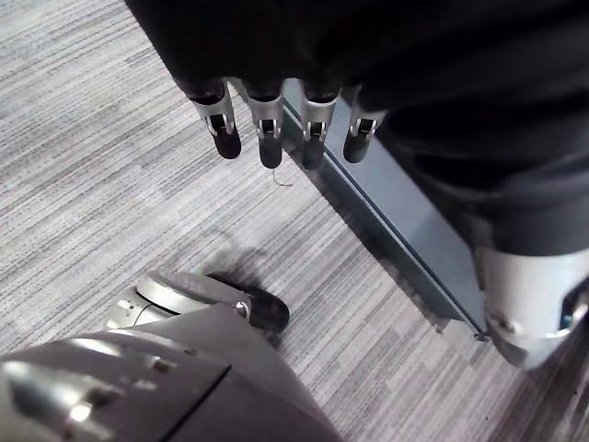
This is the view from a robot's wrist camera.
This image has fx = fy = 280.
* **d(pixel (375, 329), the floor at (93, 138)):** 0.677 m
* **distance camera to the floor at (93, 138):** 0.533 m
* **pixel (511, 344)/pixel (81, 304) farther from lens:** Pixel (81, 304)
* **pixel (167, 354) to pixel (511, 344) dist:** 0.145 m
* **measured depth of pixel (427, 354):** 0.613 m
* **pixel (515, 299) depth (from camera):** 0.091 m
